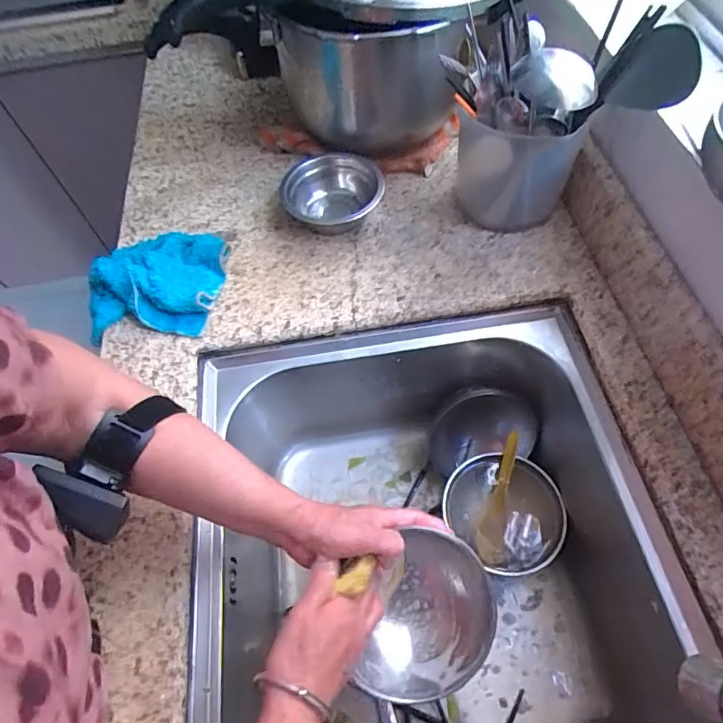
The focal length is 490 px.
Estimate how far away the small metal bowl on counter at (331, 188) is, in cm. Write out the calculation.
Edge pixels: (279, 193), (384, 193)
True size ≈ 13.7 cm
Apparent size = 384 − 279 = 105 px
Distance from the camera = focal length × true size / apparent size = 490 × 13.7 / 105 = 63.9 cm
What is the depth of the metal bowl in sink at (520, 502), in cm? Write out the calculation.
Edge pixels: (442, 514), (567, 514)
True size ≈ 16.0 cm
Apparent size = 567 − 442 = 125 px
Distance from the camera = focal length × true size / apparent size = 490 × 16.0 / 125 = 62.7 cm
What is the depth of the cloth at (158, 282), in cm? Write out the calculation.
Edge pixels: (88, 281), (225, 281)
True size ≈ 16.4 cm
Apparent size = 225 − 88 = 137 px
Distance from the camera = focal length × true size / apparent size = 490 × 16.4 / 137 = 58.7 cm
